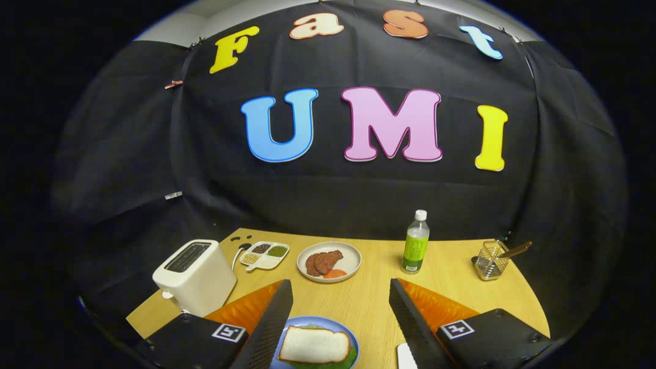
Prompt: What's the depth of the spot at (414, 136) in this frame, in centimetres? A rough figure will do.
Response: Approximately 64 centimetres.

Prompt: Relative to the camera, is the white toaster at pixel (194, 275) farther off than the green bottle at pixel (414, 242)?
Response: No

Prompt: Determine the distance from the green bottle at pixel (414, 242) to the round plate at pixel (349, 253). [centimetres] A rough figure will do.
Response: Roughly 24 centimetres in a straight line.

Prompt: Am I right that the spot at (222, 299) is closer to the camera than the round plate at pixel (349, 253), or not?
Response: Yes

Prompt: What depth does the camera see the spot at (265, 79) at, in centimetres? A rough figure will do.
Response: Roughly 70 centimetres from the viewpoint.

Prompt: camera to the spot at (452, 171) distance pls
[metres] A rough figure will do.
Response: I'd estimate 0.64 metres.

